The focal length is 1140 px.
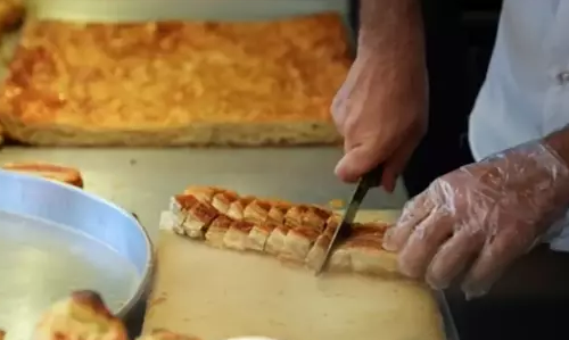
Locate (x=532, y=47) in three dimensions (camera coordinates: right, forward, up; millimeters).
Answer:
(313, 1434, 155)

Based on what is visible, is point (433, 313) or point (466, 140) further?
point (466, 140)

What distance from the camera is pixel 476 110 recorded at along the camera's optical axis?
65.2 inches

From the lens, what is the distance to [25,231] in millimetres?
1326

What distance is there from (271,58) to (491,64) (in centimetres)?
39

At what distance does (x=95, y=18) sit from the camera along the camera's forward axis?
79.4 inches

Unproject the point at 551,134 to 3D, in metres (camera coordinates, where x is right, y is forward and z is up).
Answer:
(0.27, 1.15, 0.04)

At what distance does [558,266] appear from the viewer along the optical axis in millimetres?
1411

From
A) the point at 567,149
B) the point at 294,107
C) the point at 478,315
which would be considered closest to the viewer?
the point at 567,149

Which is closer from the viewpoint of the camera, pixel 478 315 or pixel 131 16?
pixel 478 315

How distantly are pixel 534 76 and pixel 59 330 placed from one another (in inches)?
29.2

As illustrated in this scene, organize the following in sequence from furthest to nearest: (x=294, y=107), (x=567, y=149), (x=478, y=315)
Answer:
(x=294, y=107) → (x=478, y=315) → (x=567, y=149)

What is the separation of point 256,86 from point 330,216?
20.3 inches

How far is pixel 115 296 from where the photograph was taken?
120 centimetres

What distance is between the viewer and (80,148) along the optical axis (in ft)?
5.29

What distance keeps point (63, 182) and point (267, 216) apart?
0.26 metres

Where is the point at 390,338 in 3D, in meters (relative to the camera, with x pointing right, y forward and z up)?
(0.10, 1.10, -0.16)

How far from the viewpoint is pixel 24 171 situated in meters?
1.40

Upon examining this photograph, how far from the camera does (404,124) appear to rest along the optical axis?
1.31m

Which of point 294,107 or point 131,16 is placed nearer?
point 294,107

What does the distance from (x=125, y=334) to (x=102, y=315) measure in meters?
0.03

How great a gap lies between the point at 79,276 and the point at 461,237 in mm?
423

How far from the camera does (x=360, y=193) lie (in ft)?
4.10
